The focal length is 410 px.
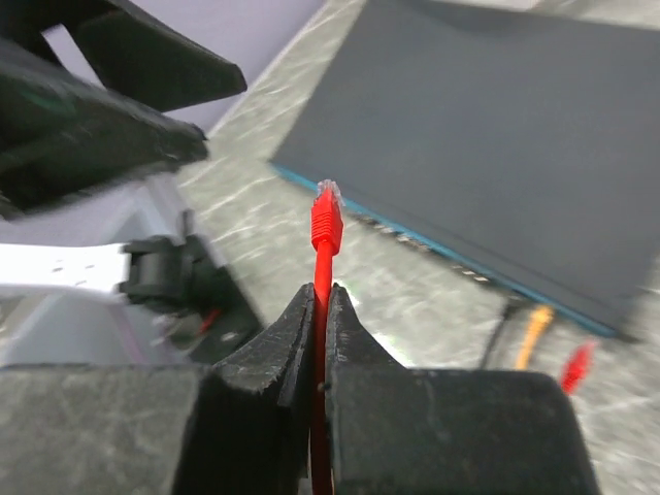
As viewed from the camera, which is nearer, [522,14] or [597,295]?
[597,295]

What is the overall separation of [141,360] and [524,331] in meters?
0.547

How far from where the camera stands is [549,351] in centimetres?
39.4

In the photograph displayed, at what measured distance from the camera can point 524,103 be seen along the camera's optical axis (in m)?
0.428

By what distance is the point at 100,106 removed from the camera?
147mm

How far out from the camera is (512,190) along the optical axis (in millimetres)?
409

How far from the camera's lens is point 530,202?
39.8cm

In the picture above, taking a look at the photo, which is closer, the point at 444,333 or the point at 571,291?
the point at 571,291

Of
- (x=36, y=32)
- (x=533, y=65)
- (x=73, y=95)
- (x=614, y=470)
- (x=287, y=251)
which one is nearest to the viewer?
(x=73, y=95)

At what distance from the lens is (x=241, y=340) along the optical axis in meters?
0.547

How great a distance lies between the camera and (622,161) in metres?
0.372

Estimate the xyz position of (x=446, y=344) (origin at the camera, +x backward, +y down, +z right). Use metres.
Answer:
(-0.438, 0.108, 0.117)

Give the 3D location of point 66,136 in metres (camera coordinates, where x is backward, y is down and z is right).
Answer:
(-0.154, -0.042, -0.104)

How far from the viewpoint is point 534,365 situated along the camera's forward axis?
39.6cm

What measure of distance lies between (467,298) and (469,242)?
0.067 meters

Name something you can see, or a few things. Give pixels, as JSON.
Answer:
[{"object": "red cable", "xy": [322, 270]}]

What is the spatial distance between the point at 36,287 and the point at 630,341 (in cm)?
59.7

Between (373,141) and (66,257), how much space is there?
378mm
